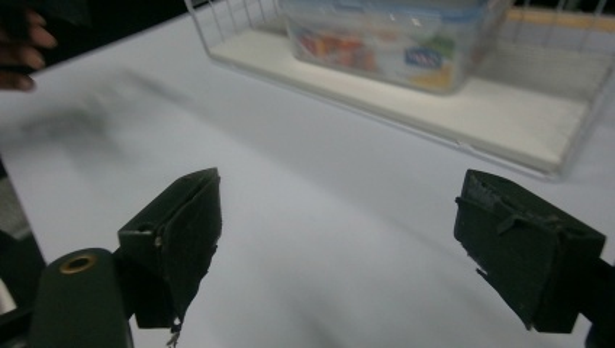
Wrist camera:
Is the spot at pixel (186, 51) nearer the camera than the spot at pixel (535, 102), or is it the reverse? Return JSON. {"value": "spot at pixel (535, 102)"}
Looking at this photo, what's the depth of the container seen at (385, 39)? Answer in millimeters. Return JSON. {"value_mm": 254}
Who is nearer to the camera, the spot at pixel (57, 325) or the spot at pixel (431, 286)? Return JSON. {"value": "spot at pixel (57, 325)"}
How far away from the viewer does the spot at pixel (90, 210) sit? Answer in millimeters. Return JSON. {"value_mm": 245}
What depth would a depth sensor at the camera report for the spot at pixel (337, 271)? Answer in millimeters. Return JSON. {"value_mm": 179}
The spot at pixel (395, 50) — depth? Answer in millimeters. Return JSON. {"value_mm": 255}
